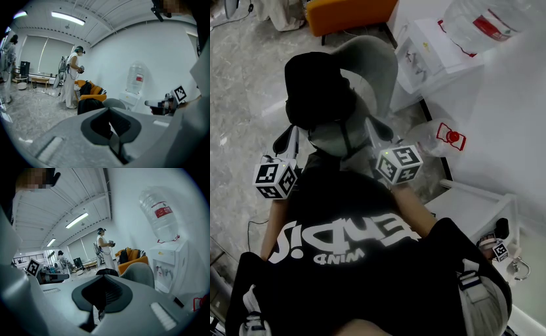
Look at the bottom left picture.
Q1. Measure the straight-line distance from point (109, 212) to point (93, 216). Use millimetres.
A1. 884 mm

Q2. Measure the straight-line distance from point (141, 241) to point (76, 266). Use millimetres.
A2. 3933 mm

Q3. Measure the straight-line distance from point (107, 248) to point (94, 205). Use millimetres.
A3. 1979 mm

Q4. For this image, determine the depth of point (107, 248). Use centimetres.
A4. 142.0 cm

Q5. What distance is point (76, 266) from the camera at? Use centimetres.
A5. 327.0 cm

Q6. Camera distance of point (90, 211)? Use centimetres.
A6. 195.7 cm

